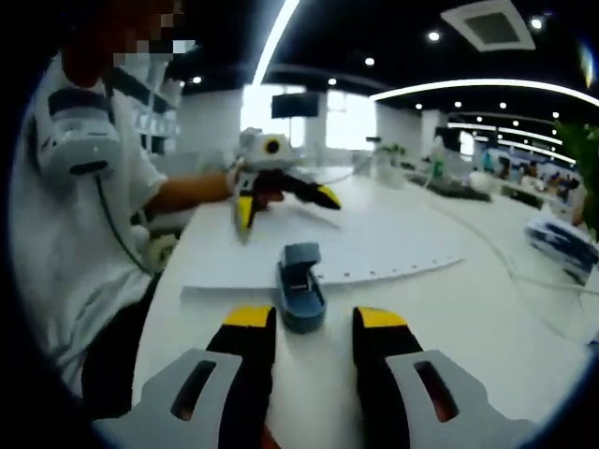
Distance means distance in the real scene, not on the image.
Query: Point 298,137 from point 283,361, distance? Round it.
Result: about 4.9 meters
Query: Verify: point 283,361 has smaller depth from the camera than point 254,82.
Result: yes
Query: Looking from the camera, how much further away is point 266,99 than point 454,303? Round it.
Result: about 4.0 meters
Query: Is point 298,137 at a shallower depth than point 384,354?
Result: no
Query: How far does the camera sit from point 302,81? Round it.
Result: about 4.1 meters
